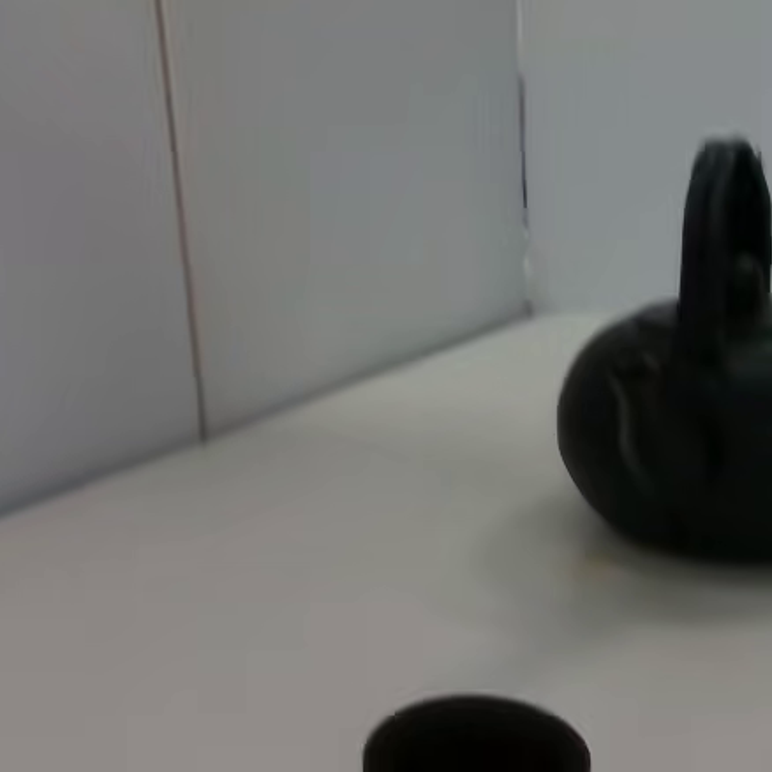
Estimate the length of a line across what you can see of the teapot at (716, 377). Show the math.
Actual span ≈ 15.2 cm
Edges: (716, 141), (716, 559)
Span in pixels = 559 − 141 = 418 px
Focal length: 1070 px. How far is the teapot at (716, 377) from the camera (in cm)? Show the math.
Depth = focal length × actual span / span in pixels = 1070 × 15.2 / 418 = 38.9 cm
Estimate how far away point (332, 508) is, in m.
0.50
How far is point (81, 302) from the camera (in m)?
0.56
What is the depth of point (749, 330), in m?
0.39
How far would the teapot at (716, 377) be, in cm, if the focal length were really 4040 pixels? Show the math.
Depth = focal length × actual span / span in pixels = 4040 × 15.2 / 418 = 146.9 cm
